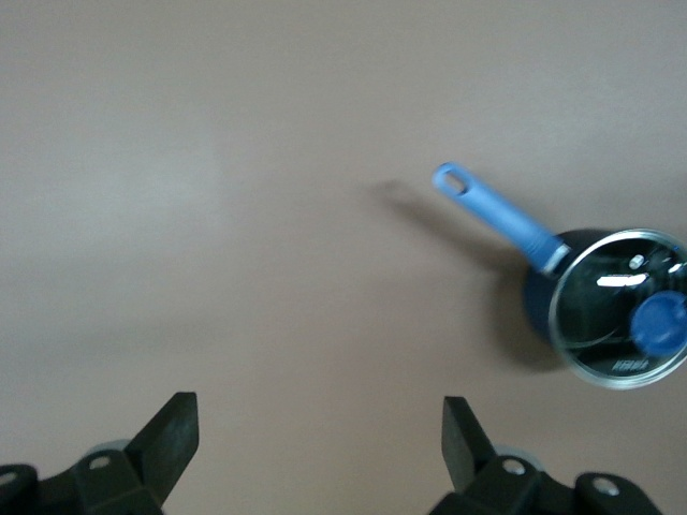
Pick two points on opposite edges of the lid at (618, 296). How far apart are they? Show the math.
Real span ≈ 17.1 cm
Endpoints: (618, 233), (618, 387)
Span in pixels = 387 - 233 = 154 px
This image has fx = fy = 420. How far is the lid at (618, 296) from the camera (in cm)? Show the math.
Distance = focal length * real span / span in pixels = 420 * 17.1 / 154 = 46.6 cm
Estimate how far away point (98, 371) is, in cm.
52.4
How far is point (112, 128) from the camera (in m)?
0.48
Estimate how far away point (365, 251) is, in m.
0.51
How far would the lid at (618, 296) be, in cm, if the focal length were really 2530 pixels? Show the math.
Distance = focal length * real span / span in pixels = 2530 * 17.1 / 154 = 280.9 cm
